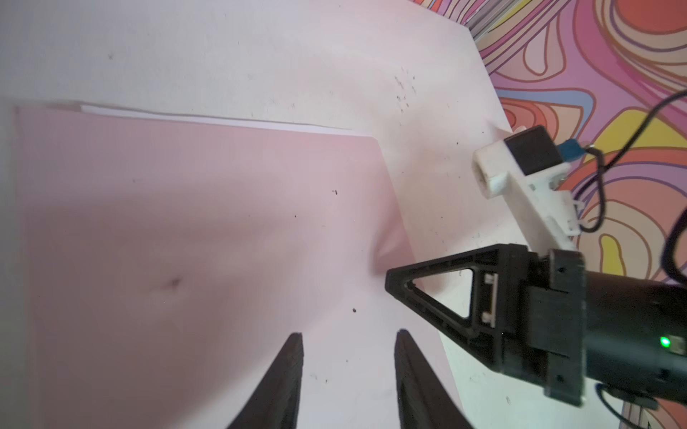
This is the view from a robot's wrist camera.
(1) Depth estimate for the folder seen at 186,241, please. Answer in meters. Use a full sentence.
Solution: The folder seen at 186,241 has a depth from the camera of 0.140 meters.
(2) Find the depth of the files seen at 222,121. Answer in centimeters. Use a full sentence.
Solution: The z-distance from the camera to the files seen at 222,121 is 17.2 centimeters.
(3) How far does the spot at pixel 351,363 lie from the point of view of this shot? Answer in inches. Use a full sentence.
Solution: Relative to the camera, the spot at pixel 351,363 sits at a depth of 6.8 inches.
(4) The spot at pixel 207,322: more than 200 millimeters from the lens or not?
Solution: No.
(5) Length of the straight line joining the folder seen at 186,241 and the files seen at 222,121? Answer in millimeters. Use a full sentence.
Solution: Measured point to point, the folder seen at 186,241 and the files seen at 222,121 are 83 millimeters apart.
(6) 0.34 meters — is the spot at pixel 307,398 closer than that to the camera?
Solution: Yes.
